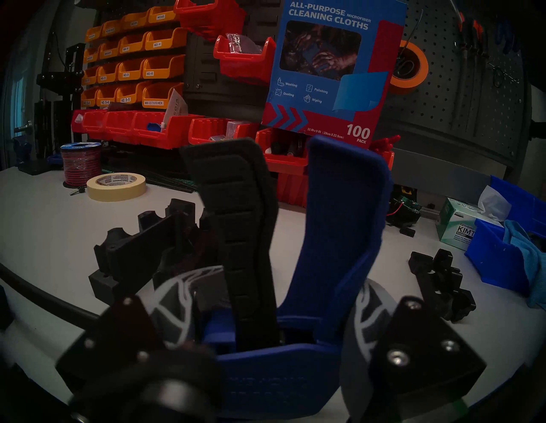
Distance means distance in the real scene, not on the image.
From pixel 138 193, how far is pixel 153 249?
0.25 metres

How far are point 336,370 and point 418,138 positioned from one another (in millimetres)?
564

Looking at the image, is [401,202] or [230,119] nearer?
[401,202]

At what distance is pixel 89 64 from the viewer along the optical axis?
56.9 centimetres

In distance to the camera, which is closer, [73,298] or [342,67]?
[73,298]

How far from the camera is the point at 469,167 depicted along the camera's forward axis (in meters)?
0.45

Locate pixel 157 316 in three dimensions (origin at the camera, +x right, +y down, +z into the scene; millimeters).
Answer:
(-42, 40, 72)

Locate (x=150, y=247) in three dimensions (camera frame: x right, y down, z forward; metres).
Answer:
(-0.116, 0.037, 0.195)

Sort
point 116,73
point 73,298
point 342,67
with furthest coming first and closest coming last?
1. point 116,73
2. point 342,67
3. point 73,298

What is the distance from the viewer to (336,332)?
9.0cm

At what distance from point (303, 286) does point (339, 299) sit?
0.02 meters

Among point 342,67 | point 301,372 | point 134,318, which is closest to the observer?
point 134,318

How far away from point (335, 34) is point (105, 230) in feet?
1.43

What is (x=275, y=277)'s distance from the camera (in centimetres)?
24.3

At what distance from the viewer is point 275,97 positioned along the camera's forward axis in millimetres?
320

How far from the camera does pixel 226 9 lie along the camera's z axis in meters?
0.36

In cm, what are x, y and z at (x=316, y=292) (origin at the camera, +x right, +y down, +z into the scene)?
(2.2, 3.8, 9.3)

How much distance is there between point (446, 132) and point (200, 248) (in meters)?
0.59

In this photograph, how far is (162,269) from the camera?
0.490 feet

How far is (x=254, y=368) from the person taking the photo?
0.278 feet

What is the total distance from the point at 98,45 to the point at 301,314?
0.93 m

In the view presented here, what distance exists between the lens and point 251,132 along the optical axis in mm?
437

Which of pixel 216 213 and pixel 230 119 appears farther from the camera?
pixel 230 119
